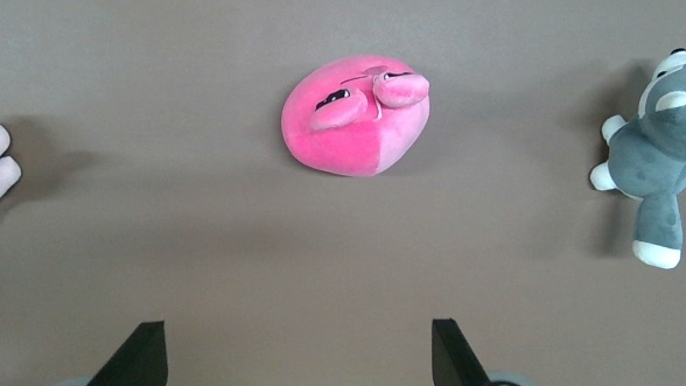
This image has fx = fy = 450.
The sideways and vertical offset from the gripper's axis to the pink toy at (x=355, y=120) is 0.042 m right and 0.067 m up.
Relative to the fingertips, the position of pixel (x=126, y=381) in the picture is lower.
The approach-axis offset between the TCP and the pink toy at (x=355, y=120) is 0.341 m.
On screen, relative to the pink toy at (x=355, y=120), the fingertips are lower.
